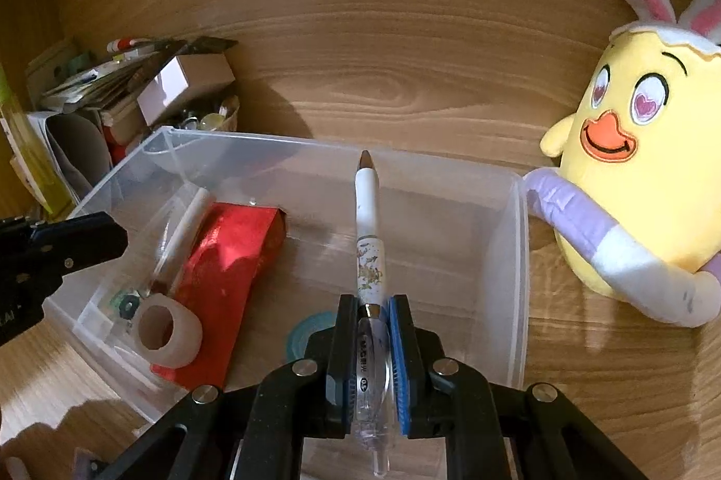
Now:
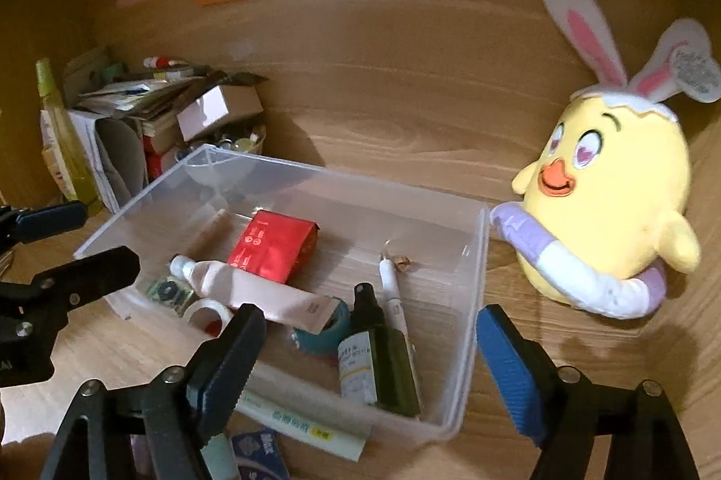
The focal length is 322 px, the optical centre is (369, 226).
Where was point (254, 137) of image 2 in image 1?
[223, 110]
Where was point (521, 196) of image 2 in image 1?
[555, 161]
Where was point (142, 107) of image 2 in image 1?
[95, 96]
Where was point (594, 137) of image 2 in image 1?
[656, 82]
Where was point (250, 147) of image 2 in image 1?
[219, 123]
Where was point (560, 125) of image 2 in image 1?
[603, 68]
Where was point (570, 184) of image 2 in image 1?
[629, 146]
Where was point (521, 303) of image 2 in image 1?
[561, 299]
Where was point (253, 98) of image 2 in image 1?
[221, 66]
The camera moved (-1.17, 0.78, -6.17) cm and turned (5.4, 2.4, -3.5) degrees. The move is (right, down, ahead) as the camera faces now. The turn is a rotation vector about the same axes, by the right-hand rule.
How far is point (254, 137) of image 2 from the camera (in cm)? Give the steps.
In image 1: (223, 110)
Lens distortion: too large to triangulate
Depth ≈ 31.6 cm
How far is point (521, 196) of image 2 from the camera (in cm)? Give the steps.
In image 1: (555, 161)
Lens distortion: too large to triangulate
Depth ≈ 32.9 cm
